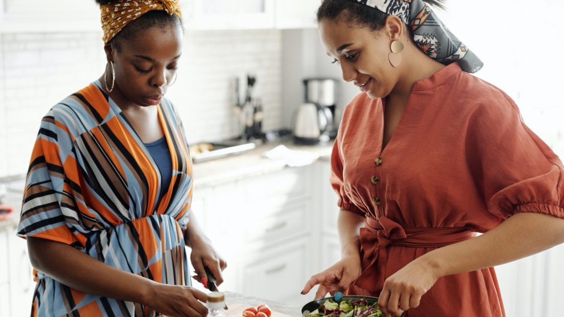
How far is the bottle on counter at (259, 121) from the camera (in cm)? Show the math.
Edges: (256, 98), (259, 138)
Actual span: about 25.2 cm
Apparent span = sqrt((259 - 256)^2 + (138 - 98)^2) = 40 px
Focal length: about 690 px
Distance = focal length * actual span / apparent span = 690 * 25.2 / 40 = 434.7 cm
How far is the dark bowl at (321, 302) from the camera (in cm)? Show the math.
Edges: (301, 310), (377, 298)
Actual span: about 16.6 cm
Apparent span = sqrt((377 - 301)^2 + (310 - 298)^2) = 77 px
Distance = focal length * actual span / apparent span = 690 * 16.6 / 77 = 148.8 cm
